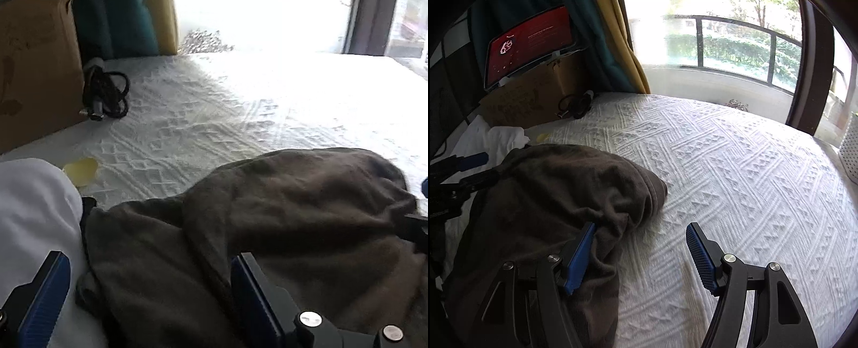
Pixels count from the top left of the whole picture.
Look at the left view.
(1) How far apart, point to point, are the point at column 188, row 220 and the crumpled dark brown garment at column 290, row 230?
Solution: Approximately 56 mm.
(2) Depth estimate for the crumpled dark brown garment at column 290, row 230, please.
Solution: Roughly 159 mm from the viewpoint.
(3) How far are the point at column 31, row 6 and the point at column 370, row 202 from each other?
Solution: I'd say 270 mm.
(4) Is the point at column 188, row 220 more in the foreground than the point at column 256, row 159?
Solution: Yep.
